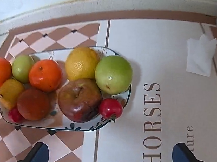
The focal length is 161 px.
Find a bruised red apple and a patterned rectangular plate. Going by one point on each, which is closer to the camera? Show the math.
Bruised red apple: at (80, 100), depth ≈ 21.4 cm
Patterned rectangular plate: at (82, 127), depth ≈ 23.7 cm
Depths: 21.4 < 23.7
Answer: bruised red apple
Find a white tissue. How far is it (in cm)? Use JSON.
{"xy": [199, 55], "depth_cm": 26.5}
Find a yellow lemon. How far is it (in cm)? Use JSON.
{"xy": [82, 63], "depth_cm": 23.9}
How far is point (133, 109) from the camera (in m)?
0.265
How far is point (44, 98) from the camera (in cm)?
25.2
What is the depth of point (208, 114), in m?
0.241
